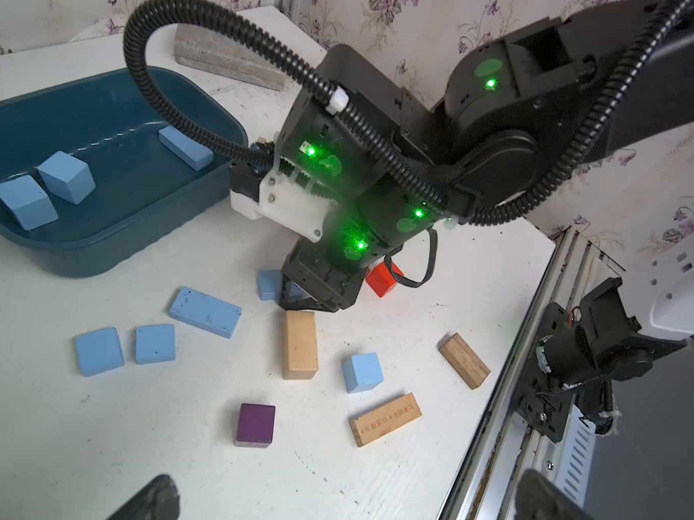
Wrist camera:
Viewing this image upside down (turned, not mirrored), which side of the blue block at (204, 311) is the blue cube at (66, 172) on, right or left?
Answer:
right
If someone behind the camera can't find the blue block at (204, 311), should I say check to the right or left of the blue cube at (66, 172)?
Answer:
right
